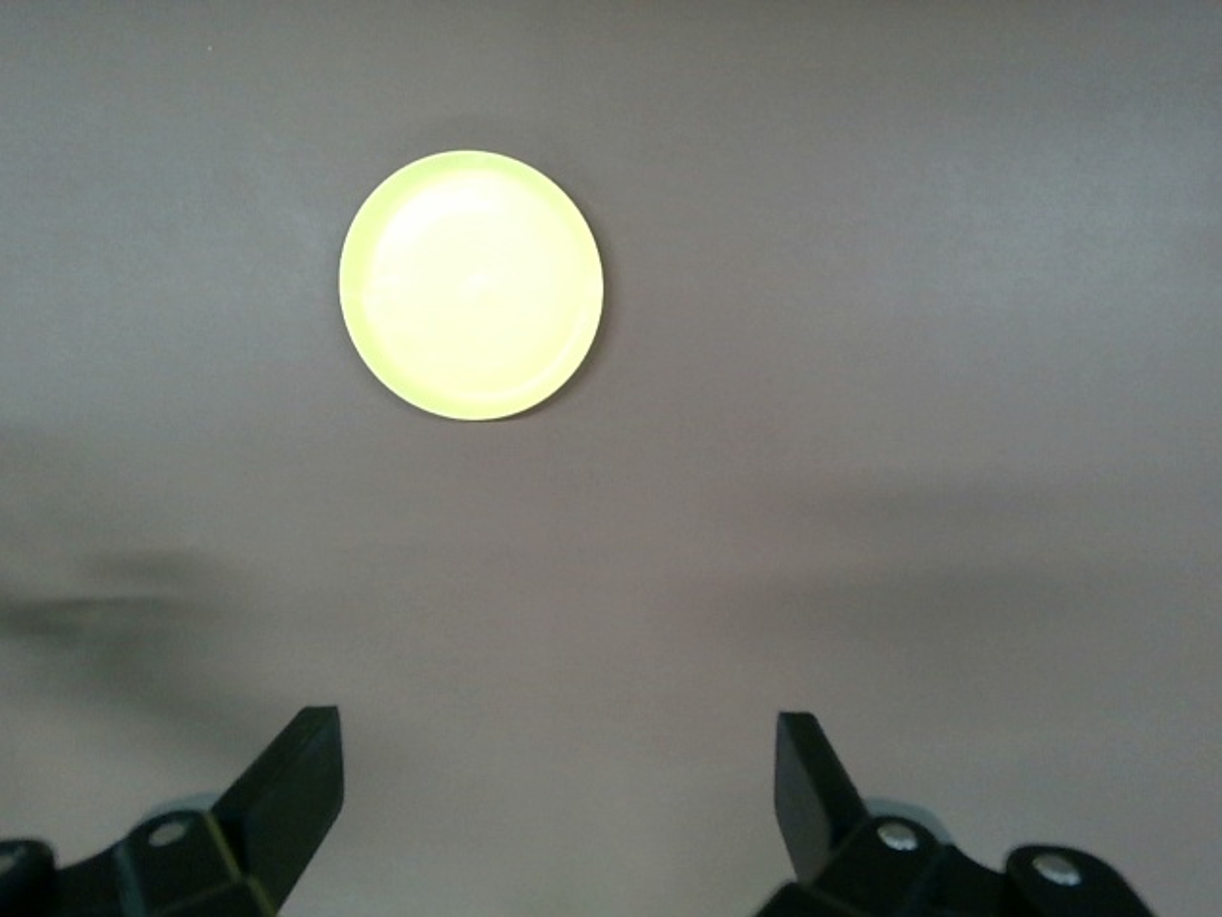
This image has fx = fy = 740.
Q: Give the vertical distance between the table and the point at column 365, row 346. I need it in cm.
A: 1.6 cm.
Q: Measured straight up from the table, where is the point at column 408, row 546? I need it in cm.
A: 0.0 cm.
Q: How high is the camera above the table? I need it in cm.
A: 54.5 cm.
